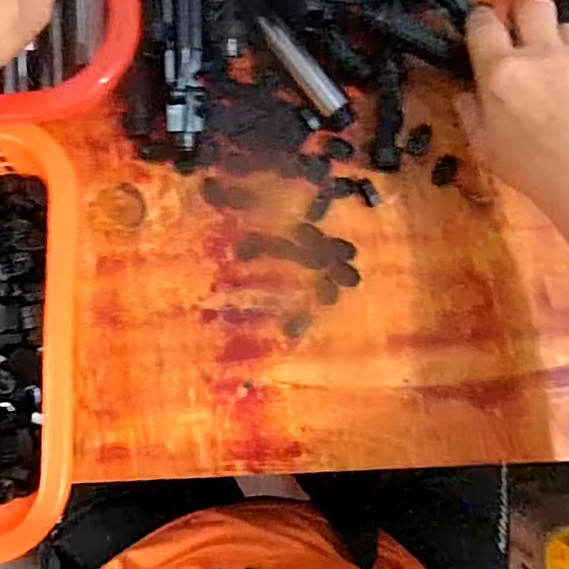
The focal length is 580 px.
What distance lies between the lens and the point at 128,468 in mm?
398

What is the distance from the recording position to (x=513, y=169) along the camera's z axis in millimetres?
358

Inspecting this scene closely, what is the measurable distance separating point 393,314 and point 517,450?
12.4 cm

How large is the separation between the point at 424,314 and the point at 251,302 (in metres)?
0.123

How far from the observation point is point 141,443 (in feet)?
1.312

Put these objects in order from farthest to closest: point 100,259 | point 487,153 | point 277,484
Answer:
point 277,484 > point 100,259 > point 487,153

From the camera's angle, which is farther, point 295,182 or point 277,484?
point 277,484

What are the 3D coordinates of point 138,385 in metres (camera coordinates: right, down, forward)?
(-0.106, 0.072, 0.405)

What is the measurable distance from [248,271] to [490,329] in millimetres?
174

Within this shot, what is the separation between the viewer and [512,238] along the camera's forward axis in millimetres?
429

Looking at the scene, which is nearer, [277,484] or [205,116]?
[205,116]

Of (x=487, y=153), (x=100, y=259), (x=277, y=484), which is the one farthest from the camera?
(x=277, y=484)

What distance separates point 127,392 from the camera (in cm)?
40.4

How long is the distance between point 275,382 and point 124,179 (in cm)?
18.3

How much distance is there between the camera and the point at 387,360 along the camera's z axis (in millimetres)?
418

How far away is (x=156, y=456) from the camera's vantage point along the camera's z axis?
40.0cm

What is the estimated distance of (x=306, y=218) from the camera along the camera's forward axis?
1.385 ft

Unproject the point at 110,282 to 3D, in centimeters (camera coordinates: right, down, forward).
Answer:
(-12.7, -0.1, 41.0)

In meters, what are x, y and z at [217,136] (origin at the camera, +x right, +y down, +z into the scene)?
(-0.051, -0.107, 0.422)

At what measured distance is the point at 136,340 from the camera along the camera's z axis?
1.338 ft

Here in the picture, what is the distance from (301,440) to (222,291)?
0.118 meters

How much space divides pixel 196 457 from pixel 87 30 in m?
0.295
